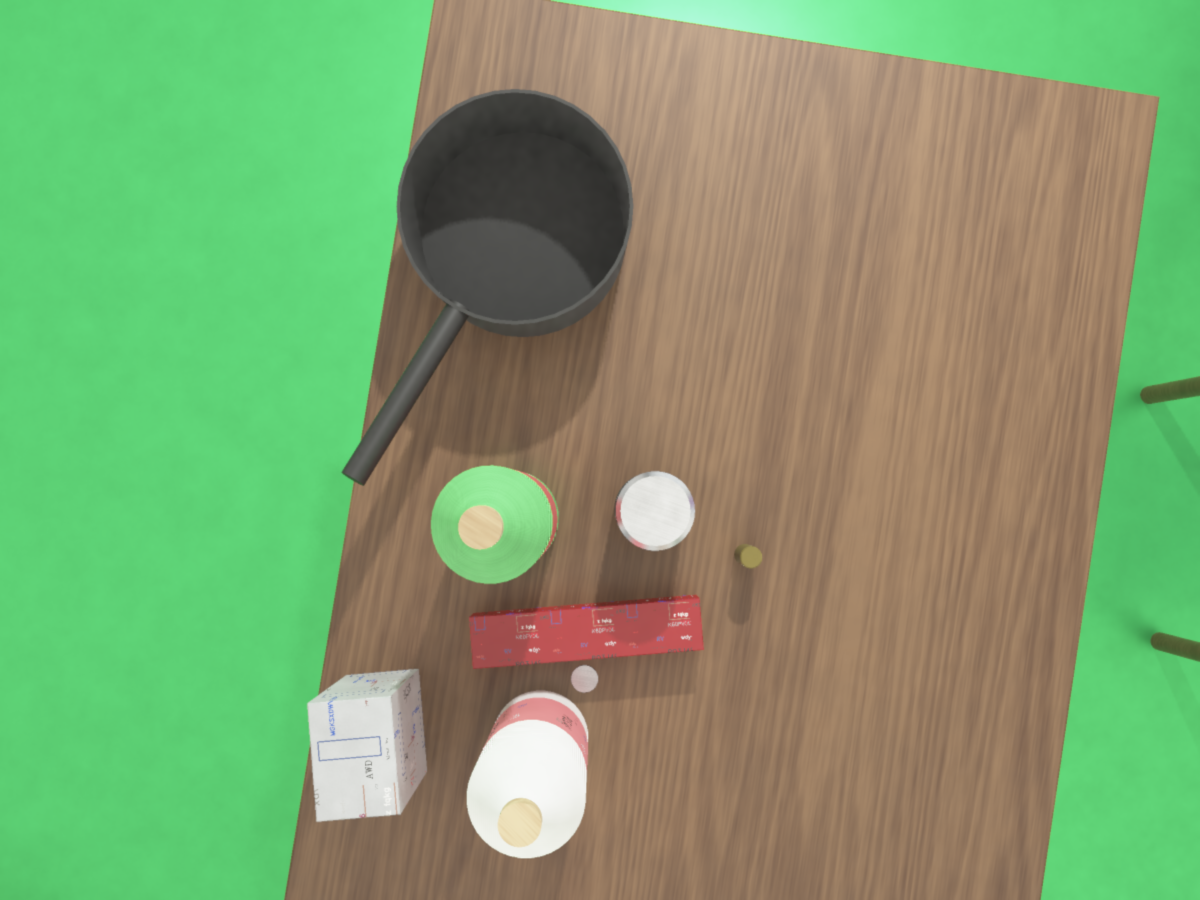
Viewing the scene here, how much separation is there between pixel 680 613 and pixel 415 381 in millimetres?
313

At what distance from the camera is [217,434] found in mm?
2013

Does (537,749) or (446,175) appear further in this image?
(446,175)

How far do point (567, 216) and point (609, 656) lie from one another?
40.6cm

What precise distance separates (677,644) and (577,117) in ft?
1.539

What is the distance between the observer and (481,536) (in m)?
0.891

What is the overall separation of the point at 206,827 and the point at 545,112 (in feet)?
4.401

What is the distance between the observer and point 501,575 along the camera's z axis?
0.959 m

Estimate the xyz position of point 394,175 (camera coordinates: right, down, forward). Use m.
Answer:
(-0.320, -0.428, 2.026)

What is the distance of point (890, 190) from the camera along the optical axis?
1.212m

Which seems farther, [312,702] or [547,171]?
[547,171]

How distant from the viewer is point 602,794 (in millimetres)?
1194

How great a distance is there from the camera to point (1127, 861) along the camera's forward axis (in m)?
1.991

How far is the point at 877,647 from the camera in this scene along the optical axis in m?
1.199

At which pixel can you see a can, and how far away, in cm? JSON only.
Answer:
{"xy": [654, 510], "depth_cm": 108.1}

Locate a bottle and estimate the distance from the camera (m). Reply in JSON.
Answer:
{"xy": [493, 523], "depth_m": 0.892}

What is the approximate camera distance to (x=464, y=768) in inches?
47.05

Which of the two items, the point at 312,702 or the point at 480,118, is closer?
the point at 312,702

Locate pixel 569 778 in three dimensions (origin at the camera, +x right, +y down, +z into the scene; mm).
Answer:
(-22, 240, 951)
